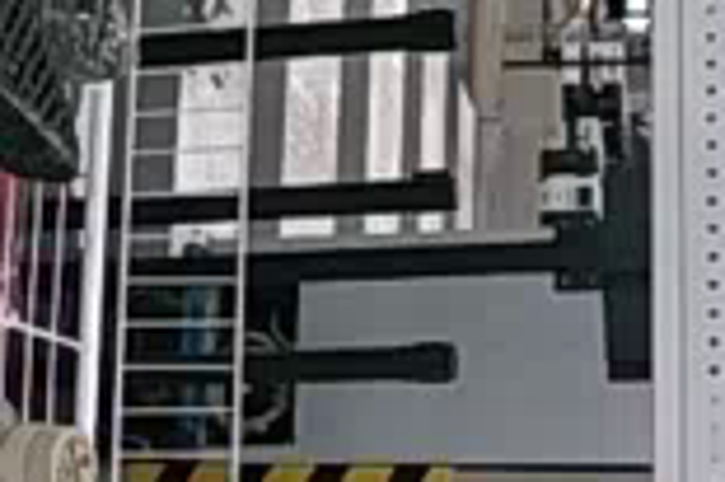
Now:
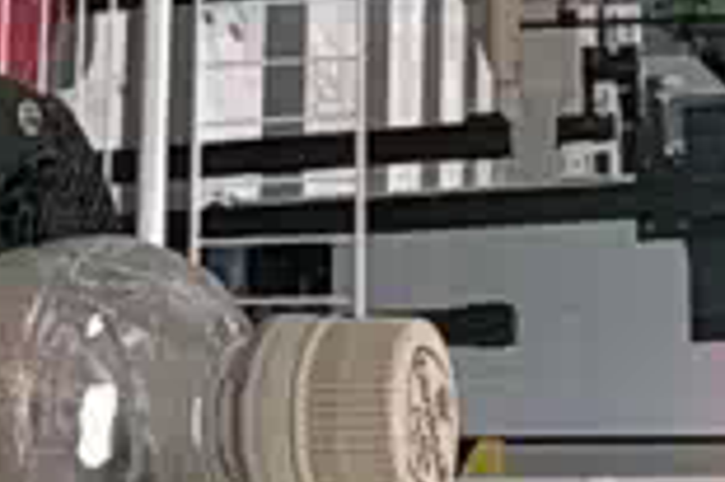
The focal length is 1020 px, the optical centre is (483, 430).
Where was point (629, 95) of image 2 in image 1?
[612, 130]
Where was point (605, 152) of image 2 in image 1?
[588, 185]
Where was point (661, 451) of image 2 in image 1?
[600, 479]
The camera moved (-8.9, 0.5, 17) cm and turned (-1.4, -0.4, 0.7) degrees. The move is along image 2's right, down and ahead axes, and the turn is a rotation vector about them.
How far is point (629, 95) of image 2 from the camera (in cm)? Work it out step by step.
Same point in image 1: (612, 130)
Lens distortion: small
With the camera's turn undone = (612, 130) rotated by (1.4, 0.4, -0.7) degrees = (616, 101)
Disparity in x = 616 − 629 = -13 px
Pixels from centre = 616 − 483 = 133 px
Depth = (focal length × move right − pixels from centre × move ahead) ÷ disparity = (1020 × (-8.9) − 133 × 17) ÷ (-13) = (-9078 − 2261) ÷ (-13) = -11339 ÷ (-13) = 872.2 cm
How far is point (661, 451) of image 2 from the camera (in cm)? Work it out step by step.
Same point in image 1: (600, 479)
Lens distortion: small
With the camera's turn undone = (600, 479) rotated by (1.4, 0.4, -0.7) degrees = (608, 453)
Disparity in x = 608 − 661 = -53 px
Pixels from centre = 608 − 483 = 125 px
Depth = (focal length × move right − pixels from centre × move ahead) ÷ disparity = (1020 × (-8.9) − 125 × 17) ÷ (-53) = (-9078 − 2125) ÷ (-53) = -11203 ÷ (-53) = 211.4 cm
